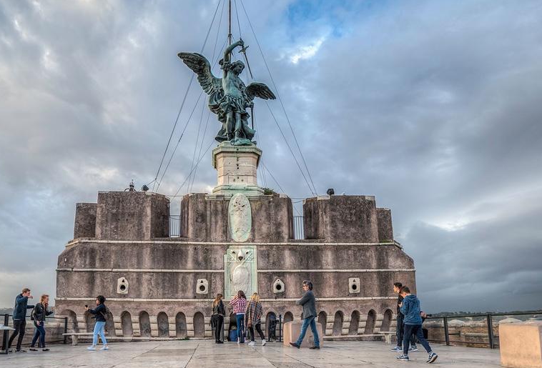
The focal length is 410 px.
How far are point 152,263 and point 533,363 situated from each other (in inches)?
629

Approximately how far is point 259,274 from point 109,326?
767 cm

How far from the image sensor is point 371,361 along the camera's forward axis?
9265mm

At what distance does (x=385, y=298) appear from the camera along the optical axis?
21354mm

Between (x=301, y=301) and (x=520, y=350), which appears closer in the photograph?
(x=520, y=350)

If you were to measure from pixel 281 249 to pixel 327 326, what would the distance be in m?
4.37

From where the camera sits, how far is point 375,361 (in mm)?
9139

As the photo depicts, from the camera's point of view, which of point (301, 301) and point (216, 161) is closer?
point (301, 301)

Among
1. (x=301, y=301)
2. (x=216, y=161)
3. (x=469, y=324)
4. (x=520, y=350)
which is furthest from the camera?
(x=216, y=161)

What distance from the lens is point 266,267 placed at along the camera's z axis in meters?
20.6

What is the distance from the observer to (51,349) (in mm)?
13899

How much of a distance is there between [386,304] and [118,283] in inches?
530

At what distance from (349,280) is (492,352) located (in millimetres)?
9136

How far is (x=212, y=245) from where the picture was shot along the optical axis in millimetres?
20475

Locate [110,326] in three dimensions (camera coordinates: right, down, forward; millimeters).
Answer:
(-7730, 6868, 18932)

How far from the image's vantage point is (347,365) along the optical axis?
8202mm

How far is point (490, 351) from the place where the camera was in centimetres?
1320

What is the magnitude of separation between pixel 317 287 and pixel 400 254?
4.98 metres

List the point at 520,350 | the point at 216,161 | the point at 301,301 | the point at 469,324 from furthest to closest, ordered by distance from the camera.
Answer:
1. the point at 216,161
2. the point at 469,324
3. the point at 301,301
4. the point at 520,350

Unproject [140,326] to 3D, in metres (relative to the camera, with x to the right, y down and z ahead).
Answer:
(-6.31, 6.90, 19.14)

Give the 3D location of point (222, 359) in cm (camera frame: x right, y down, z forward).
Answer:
(-115, 410, 938)

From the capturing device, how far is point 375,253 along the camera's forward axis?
22.0 metres
